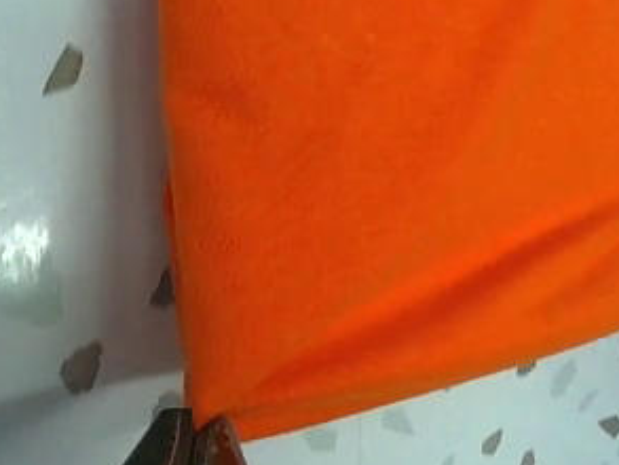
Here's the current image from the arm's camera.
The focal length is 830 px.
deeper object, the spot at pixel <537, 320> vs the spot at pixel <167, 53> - the spot at pixel <537, 320>
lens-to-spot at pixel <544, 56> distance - 20.6 centimeters
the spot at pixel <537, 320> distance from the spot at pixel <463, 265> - 3.3 centimeters
